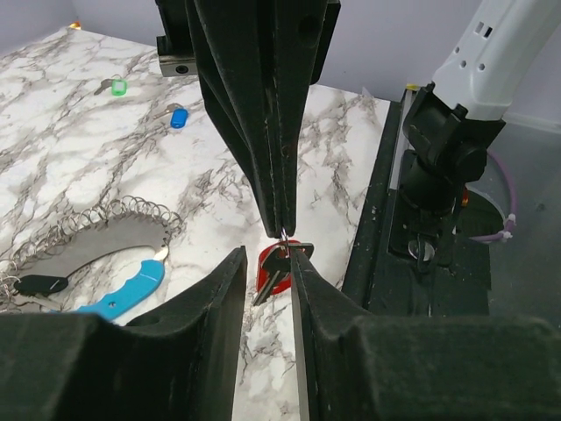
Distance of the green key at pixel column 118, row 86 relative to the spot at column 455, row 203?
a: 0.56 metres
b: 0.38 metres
a

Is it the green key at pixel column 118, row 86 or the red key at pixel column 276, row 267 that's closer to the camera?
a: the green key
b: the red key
b

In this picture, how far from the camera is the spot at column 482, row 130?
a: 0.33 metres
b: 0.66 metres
a

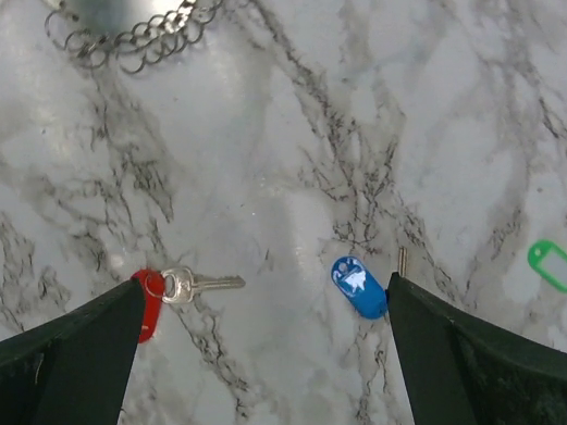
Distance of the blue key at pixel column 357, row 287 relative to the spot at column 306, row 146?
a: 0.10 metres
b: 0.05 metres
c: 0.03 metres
a

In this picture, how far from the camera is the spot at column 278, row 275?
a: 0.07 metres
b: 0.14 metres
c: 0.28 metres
c

